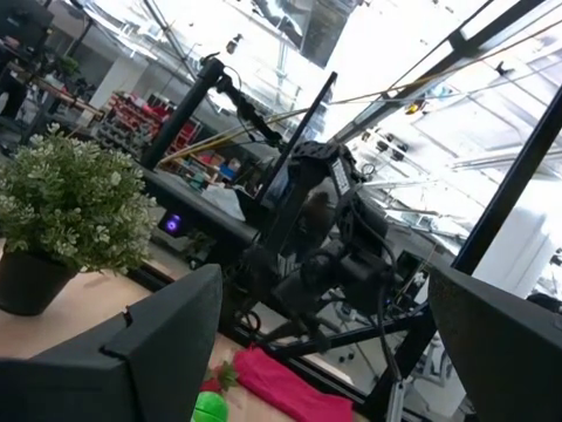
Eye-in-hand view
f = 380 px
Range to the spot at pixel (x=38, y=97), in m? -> The camera is separated from the spot at pixel (x=38, y=97) by 4.346 m.
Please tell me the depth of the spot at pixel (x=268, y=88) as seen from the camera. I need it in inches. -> In this image, the depth of the spot at pixel (x=268, y=88) is roughly 196.1 in.
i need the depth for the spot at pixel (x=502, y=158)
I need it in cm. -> Measured from the camera, the spot at pixel (x=502, y=158) is 410.4 cm away.
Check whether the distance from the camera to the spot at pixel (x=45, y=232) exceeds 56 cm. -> no
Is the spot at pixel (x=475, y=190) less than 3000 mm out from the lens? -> no
